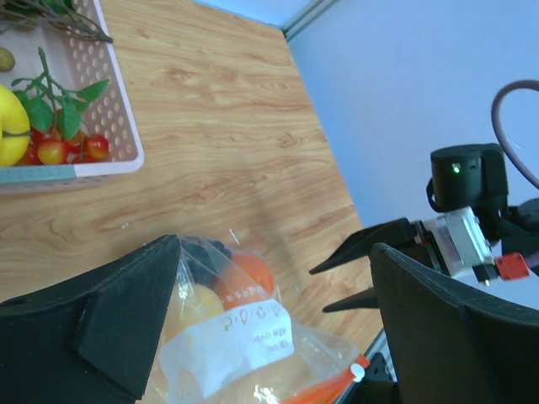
(1) Compared with the jaws, is the orange fruit at column 246, row 282 on the left or the right?
Solution: left
(2) How far to the left or right of where the gripper is pointing is the yellow fruit at column 13, row 117? Measure in cm. Leave out the unit. Count left as positive.
Solution: +20.9
(3) Would the gripper still be short of the orange fruit at column 246, row 282 after advancing 4.2 centimeters in the direction it points? (yes/no)
Solution: Yes
